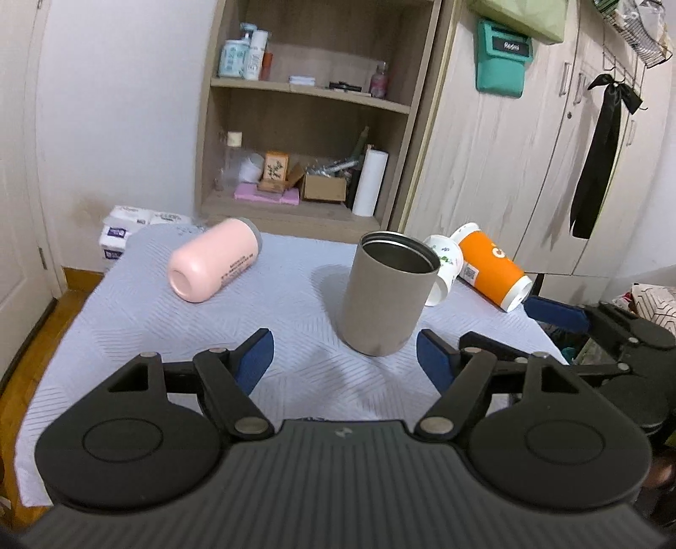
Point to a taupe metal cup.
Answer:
[387,292]

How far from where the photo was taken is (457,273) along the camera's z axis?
40.4cm

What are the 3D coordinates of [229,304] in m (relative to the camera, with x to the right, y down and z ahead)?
(-0.119, 0.046, 0.316)

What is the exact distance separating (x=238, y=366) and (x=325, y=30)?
979mm

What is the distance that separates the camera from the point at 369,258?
25.2 cm

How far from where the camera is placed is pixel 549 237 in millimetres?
831

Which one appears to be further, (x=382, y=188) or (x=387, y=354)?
(x=382, y=188)

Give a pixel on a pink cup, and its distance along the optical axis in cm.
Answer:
(213,264), 29.5 cm

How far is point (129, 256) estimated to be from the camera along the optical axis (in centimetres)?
34.4

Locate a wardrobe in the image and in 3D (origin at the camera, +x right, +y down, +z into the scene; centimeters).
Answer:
[528, 139], at (47.6, -30.9, 66.0)

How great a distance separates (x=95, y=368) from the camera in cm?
19.6

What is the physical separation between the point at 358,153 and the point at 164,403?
0.958 m

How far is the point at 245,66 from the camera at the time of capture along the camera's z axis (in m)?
0.591

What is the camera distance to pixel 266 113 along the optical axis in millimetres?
868

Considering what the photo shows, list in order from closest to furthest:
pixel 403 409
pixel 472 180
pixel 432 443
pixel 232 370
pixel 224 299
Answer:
pixel 432 443 < pixel 232 370 < pixel 403 409 < pixel 224 299 < pixel 472 180

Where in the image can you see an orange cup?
(492, 266)

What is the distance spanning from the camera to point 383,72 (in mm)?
818

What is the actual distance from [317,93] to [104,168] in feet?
2.964

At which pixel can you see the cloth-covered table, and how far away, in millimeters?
(140,338), 242 millimeters

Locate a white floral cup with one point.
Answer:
[444, 268]

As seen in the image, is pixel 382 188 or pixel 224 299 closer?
pixel 224 299

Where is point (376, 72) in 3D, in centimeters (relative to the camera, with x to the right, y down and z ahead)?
(10.4, -57.1, 83.0)

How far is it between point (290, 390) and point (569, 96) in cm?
93.0
